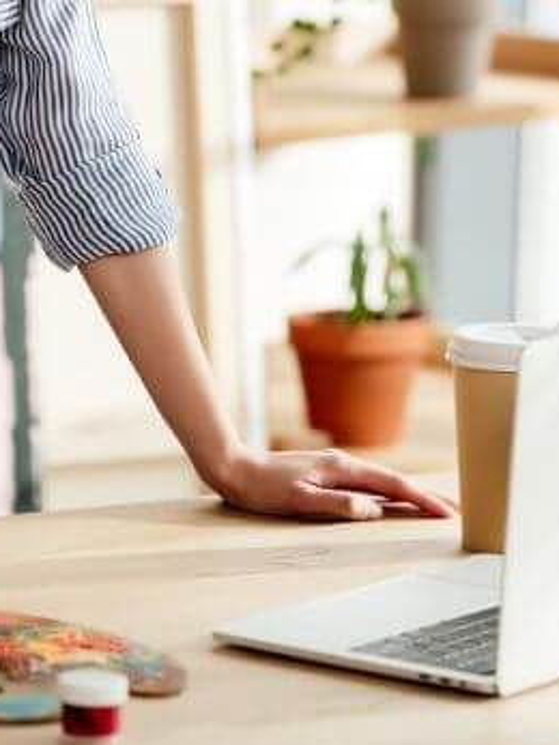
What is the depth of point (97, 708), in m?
1.829
